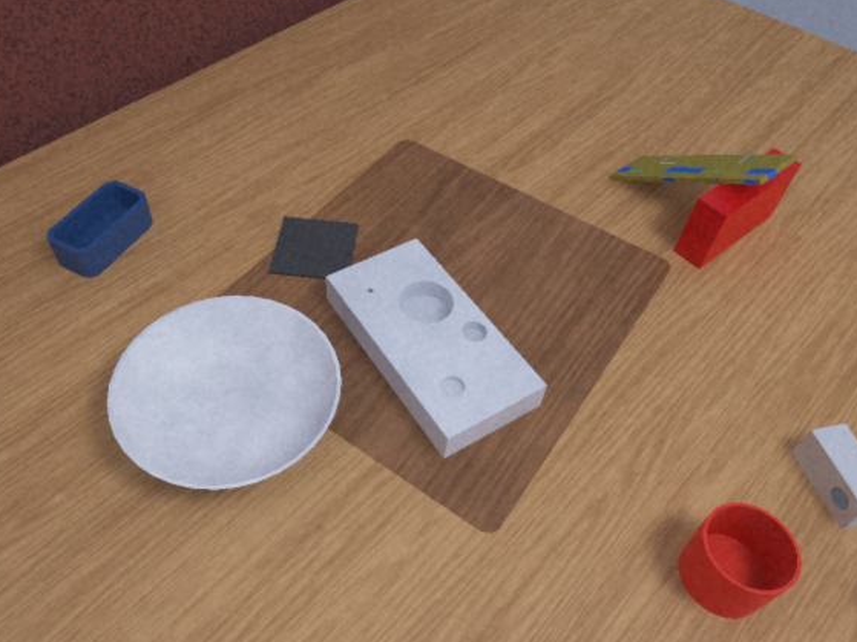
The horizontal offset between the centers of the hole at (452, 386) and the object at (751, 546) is 230mm.
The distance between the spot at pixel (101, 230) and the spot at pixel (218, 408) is 243mm.
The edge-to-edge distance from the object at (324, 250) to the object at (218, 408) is 71mm.
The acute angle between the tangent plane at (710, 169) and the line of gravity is 57 deg.
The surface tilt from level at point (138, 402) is 41 deg.
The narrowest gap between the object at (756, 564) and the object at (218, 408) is 264mm.
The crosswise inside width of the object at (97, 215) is 39mm.
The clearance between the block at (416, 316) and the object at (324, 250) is 8mm.
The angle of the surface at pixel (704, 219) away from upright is 0 deg.
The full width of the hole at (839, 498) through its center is 17mm.
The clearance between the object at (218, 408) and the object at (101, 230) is 113mm.
